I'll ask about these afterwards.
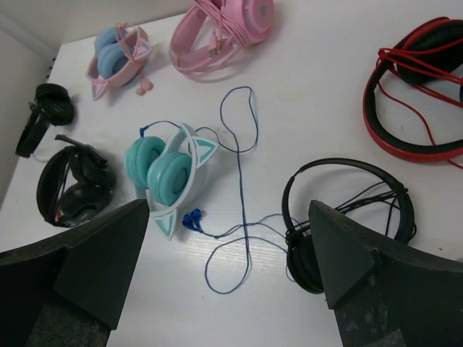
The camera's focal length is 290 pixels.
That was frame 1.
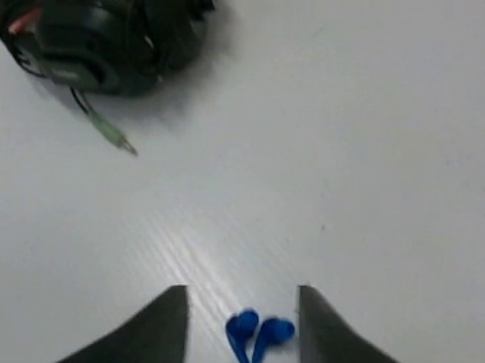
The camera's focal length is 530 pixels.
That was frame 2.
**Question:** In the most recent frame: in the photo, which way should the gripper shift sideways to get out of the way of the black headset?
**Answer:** Right

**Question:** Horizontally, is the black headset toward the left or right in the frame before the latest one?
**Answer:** Right

